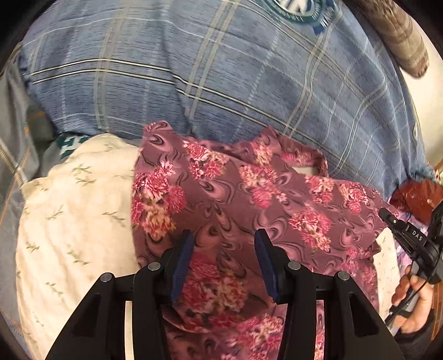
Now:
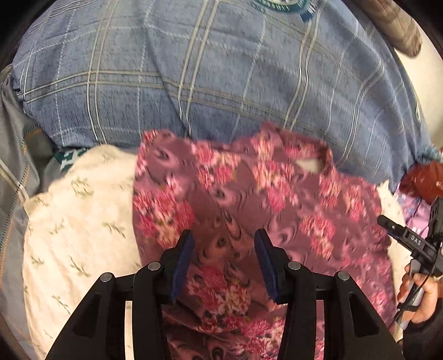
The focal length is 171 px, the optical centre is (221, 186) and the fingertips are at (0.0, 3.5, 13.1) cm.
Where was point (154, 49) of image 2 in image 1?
[168, 44]
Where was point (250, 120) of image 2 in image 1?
[253, 124]
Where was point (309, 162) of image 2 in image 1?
[304, 168]
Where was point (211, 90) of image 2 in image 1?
[218, 91]
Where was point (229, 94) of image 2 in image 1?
[236, 96]
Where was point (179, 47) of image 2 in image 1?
[192, 46]
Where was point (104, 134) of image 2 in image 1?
[108, 123]
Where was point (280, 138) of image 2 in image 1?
[279, 143]
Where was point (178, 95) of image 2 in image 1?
[186, 92]
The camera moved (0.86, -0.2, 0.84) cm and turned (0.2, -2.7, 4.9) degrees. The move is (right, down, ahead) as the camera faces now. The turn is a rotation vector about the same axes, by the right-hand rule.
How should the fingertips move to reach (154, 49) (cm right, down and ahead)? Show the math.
Same point in image 1: (168, 44)
Lens distortion: too large to triangulate
Depth ≈ 16.1 cm
Right of the camera ≈ -8.9 cm
Down from the camera ≈ -18.3 cm
From the fingertips = (right, down, depth) - fingertips = (-8.9, -18.3, 16.1) - (0.0, 3.5, 13.1) = (-8.9, -21.8, 3.0) cm
Between the fingers? no
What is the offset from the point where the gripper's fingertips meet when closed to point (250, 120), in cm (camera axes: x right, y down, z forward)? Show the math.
Same point in image 1: (253, 124)
Lens distortion: small
With the camera's turn undone = (253, 124) rotated by (-0.2, 2.7, -4.9) degrees = (256, 121)
Shift in x = 256 - 250 = 6 px, too small to triangulate
Depth ≈ 21.4 cm
Right of the camera ≈ 4.0 cm
Down from the camera ≈ -8.7 cm
From the fingertips = (right, down, depth) - fingertips = (4.0, -8.7, 21.4) - (0.0, 3.5, 13.1) = (4.0, -12.2, 8.3) cm
Between the fingers? no
